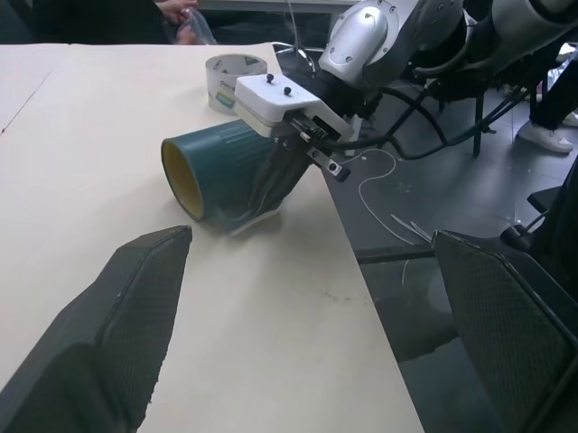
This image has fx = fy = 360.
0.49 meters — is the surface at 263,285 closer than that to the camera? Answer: Yes.
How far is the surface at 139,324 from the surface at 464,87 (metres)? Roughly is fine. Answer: 0.40 meters.
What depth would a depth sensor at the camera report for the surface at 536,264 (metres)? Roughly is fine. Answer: 0.07 meters.
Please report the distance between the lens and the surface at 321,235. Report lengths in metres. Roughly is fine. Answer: 0.36 meters.
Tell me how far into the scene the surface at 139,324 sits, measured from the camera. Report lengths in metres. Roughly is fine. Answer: 0.07 meters.
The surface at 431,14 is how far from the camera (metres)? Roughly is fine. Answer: 0.27 meters.
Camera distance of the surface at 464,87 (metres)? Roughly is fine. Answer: 0.37 meters.
